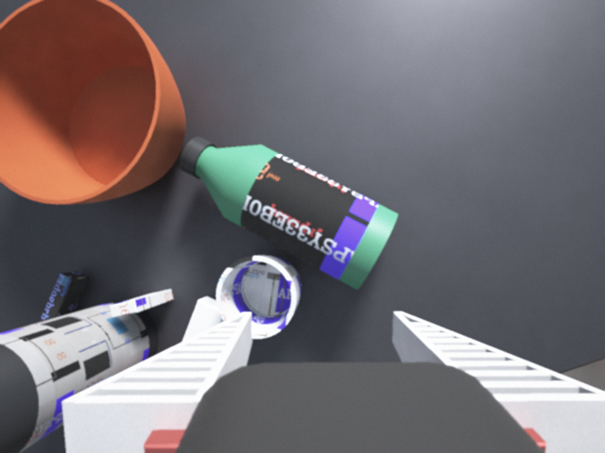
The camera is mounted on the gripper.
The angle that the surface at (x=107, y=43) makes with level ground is 73°.
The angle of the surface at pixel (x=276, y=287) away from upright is 90°.
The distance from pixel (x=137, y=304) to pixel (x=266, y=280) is 10 cm.
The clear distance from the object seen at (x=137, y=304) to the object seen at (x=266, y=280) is 6 cm.
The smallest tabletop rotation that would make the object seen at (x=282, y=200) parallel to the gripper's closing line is 28°.
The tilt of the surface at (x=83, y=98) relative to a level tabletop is 1°.
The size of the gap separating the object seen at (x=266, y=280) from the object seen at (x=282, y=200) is 1 cm.
